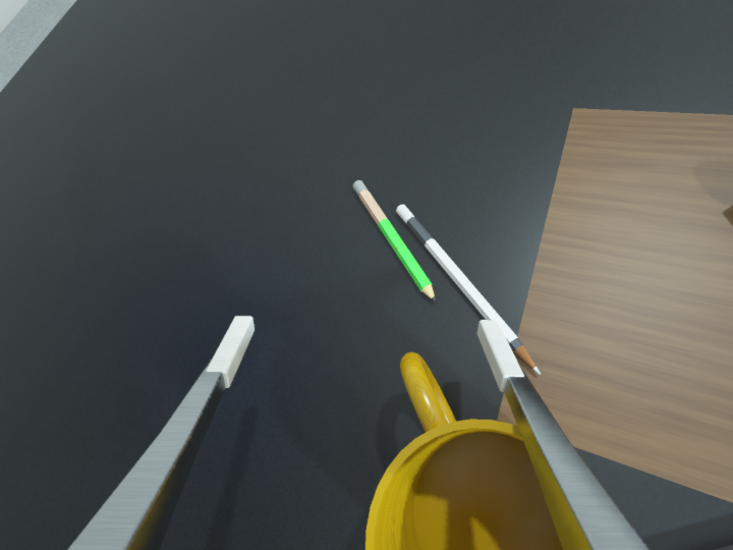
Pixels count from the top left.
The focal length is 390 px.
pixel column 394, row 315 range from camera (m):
0.24
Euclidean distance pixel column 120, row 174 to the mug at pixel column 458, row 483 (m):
0.40
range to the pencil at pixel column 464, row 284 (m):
0.23
